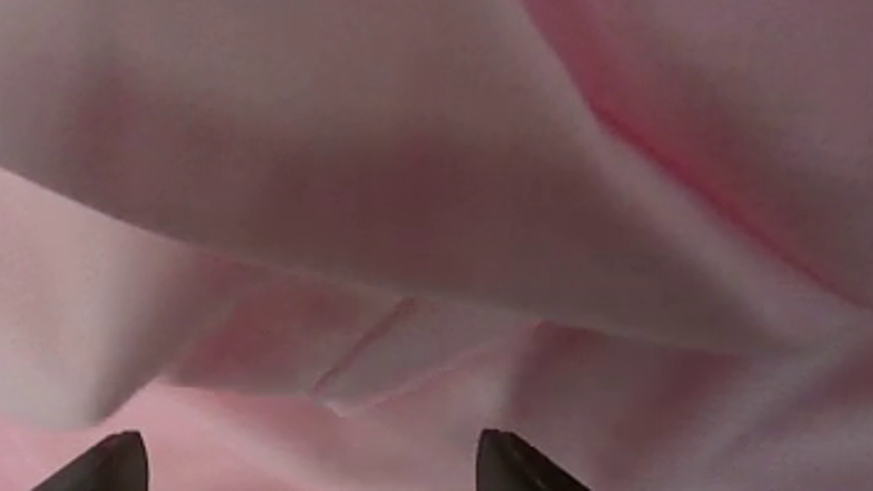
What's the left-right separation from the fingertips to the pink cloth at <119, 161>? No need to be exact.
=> Left by 2 centimetres.
